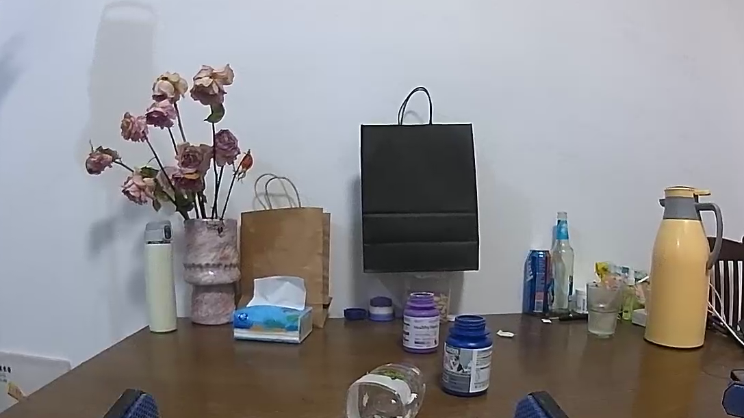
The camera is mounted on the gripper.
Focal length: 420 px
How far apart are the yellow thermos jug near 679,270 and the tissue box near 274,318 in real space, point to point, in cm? 79.8 cm
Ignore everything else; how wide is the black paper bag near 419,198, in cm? 25.7 cm
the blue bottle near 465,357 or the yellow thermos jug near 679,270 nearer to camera the blue bottle
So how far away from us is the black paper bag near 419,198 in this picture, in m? 0.895 m
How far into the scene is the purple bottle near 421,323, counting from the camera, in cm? 71.5 cm
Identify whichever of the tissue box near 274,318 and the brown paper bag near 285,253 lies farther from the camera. the brown paper bag
